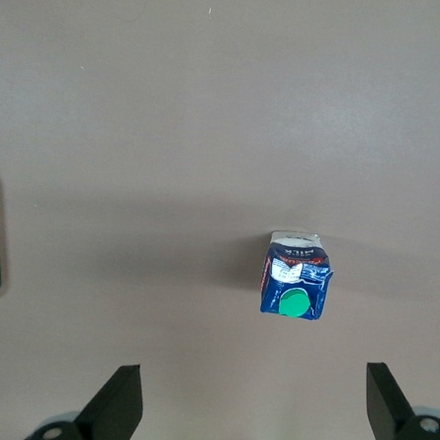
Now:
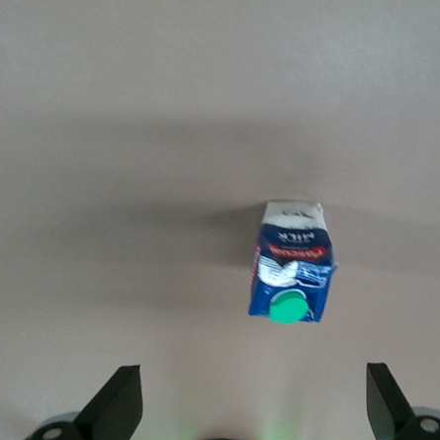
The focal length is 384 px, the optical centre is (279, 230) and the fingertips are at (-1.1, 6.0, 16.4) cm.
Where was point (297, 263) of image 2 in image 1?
[302, 264]
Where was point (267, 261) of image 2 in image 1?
[278, 262]
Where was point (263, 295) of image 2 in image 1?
[273, 293]
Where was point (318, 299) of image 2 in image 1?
[318, 296]
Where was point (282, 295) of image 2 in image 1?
[289, 292]
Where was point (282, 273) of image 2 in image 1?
[290, 272]
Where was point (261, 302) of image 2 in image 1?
[271, 299]
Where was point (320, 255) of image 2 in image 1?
[319, 263]
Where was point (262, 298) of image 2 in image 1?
[272, 295]
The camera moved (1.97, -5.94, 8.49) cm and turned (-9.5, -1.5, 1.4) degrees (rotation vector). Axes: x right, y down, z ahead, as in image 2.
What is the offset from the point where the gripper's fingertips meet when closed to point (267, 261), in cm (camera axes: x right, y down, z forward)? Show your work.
Same point in image 1: (278, 262)
Lens distortion: small
With the camera's turn undone = (278, 262) rotated by (9.5, 1.5, -1.4) degrees = (288, 198)
Shift in y = 198 - 261 = -63 px
Pixels from centre = 198 - 230 = -32 px
Depth = (focal length * move down - pixels from centre * move ahead) / shift = (384 * (-5.94) - (-32) * 8.49) / (-63) = (-2280.96 - (-271.68)) / (-63) = -2009.28 / (-63) = 31.9 cm
Right of the camera = (x - centre x) * depth / focal length = (267 - 279) * 31.9 / 384 = -1.0 cm
Down from the camera = (y - centre y) * depth / focal length = (261 - 230) * 31.9 / 384 = 2.6 cm
From the fingertips = (right, down, depth) - fingertips = (-1.0, 2.6, 31.9) - (-1.1, 6.0, 16.4) = (0.1, -3.4, 15.5) cm
Would closing now pinch that exact spot? no
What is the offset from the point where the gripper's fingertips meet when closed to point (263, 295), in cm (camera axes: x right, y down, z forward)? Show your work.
Same point in image 1: (273, 293)
Lens distortion: small
With the camera's turn undone = (273, 293) rotated by (9.5, 1.5, -1.4) degrees = (284, 229)
Shift in y = 229 - 295 = -66 px
Pixels from centre = 229 - 230 = -1 px
Depth = (focal length * move down - pixels from centre * move ahead) / shift = (384 * (-5.94) - (-1) * 8.49) / (-66) = (-2280.96 - (-8.49)) / (-66) = -2272.47 / (-66) = 34.4 cm
Right of the camera = (x - centre x) * depth / focal length = (263 - 279) * 34.4 / 384 = -1.4 cm
Down from the camera = (y - centre y) * depth / focal length = (295 - 230) * 34.4 / 384 = 5.8 cm
From the fingertips = (right, down, depth) - fingertips = (-1.4, 5.8, 34.4) - (-1.1, 6.0, 16.4) = (-0.3, -0.2, 18.0) cm
Would closing now pinch that exact spot? no
